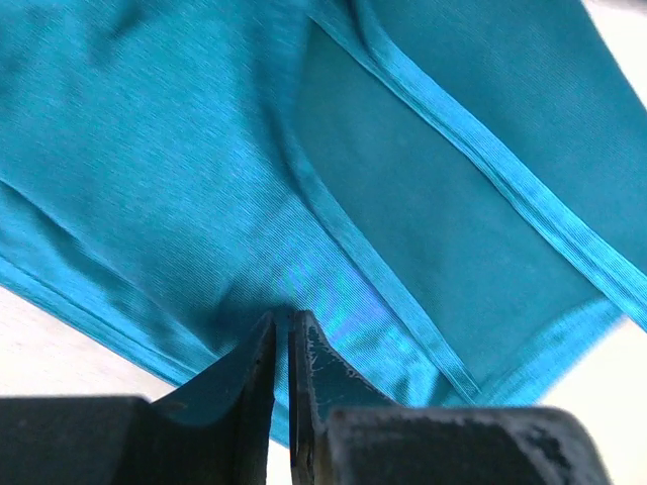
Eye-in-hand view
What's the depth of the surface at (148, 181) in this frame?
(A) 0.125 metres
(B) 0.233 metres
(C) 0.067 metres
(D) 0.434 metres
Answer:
(A)
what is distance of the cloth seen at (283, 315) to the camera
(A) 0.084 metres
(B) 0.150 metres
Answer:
(B)
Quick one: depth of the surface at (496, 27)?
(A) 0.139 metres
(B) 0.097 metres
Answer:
(A)
